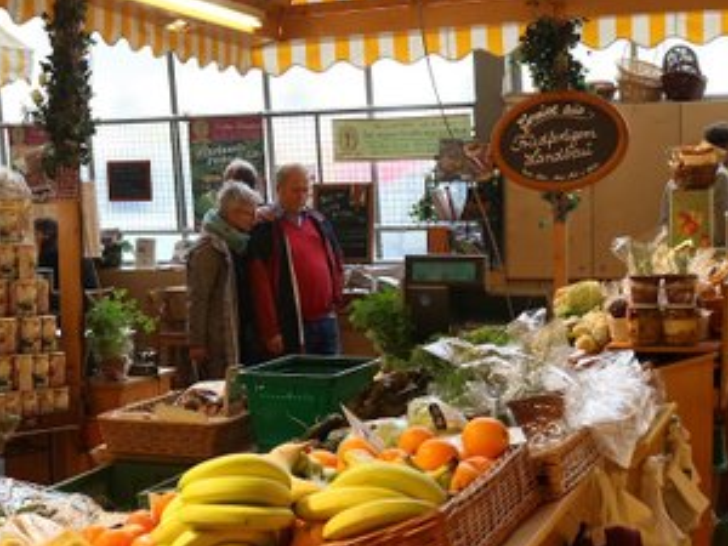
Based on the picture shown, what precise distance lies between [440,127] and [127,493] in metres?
7.84

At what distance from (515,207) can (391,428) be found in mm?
6407

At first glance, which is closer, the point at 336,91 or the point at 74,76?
the point at 74,76

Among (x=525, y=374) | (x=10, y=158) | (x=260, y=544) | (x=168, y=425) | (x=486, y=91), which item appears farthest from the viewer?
(x=10, y=158)

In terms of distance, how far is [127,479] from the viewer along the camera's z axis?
15.5 ft

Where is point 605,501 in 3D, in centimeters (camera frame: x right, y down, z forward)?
(57, 54, 340)

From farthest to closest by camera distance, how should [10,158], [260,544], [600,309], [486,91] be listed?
[10,158] → [486,91] → [600,309] → [260,544]

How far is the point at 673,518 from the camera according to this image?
4.11 meters

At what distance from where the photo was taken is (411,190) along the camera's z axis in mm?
12503

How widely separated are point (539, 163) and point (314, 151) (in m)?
6.98

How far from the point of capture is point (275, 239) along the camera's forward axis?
716 cm

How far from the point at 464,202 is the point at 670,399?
18.0ft

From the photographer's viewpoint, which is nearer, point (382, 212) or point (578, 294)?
point (578, 294)

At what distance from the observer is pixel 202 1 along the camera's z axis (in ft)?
24.0

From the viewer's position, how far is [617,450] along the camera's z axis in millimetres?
3394

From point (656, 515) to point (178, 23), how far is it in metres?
5.07

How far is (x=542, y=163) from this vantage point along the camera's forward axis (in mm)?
6080

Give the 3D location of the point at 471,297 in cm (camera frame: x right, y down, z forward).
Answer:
(58, 13, 777)

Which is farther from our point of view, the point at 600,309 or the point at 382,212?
the point at 382,212

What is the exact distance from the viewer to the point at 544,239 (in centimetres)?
954

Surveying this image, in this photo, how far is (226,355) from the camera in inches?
279

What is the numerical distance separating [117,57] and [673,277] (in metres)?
9.58

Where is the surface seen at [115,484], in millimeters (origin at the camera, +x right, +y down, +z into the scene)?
(-828, 703, 4738)
